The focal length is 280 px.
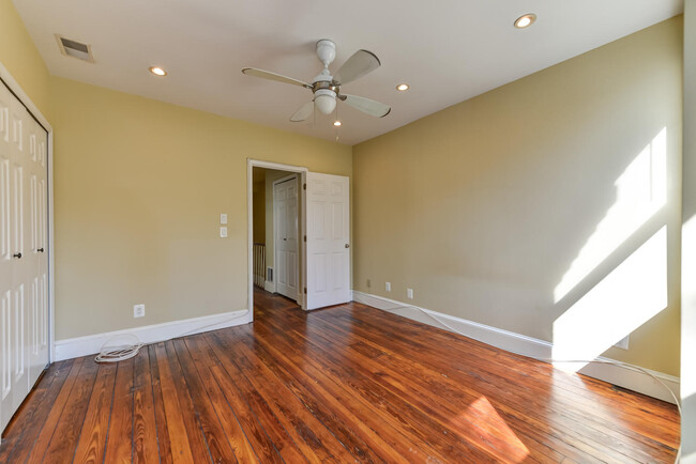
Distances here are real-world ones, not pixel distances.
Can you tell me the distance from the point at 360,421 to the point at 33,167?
3.03 metres

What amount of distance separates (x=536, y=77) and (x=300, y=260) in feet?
11.7

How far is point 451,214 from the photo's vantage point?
10.8 ft

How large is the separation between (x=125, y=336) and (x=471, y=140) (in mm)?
4162

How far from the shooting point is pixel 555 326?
8.07 feet

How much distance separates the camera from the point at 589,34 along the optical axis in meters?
2.06

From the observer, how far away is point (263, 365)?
2.50m

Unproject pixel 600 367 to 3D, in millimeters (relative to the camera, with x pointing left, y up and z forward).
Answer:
(-1997, -1073, 2225)

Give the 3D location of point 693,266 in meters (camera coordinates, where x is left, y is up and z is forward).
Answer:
(-1.40, -0.14, 1.14)

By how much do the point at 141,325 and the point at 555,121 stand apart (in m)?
4.45

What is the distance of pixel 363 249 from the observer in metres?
4.56

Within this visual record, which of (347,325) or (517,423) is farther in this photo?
(347,325)

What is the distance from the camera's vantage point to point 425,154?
359cm

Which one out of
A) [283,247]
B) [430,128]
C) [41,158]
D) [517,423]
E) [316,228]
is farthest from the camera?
[283,247]

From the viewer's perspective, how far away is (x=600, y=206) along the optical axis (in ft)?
7.29

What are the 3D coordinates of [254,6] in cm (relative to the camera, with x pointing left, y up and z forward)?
(60, 144, 180)

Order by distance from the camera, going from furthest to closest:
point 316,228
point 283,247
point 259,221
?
point 259,221 → point 283,247 → point 316,228

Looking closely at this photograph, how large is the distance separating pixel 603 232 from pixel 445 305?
5.46 feet

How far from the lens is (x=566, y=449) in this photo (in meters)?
1.54

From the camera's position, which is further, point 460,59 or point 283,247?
point 283,247

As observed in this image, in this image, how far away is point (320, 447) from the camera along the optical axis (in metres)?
1.55

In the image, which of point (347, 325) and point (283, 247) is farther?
point (283, 247)

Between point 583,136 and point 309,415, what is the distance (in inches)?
117
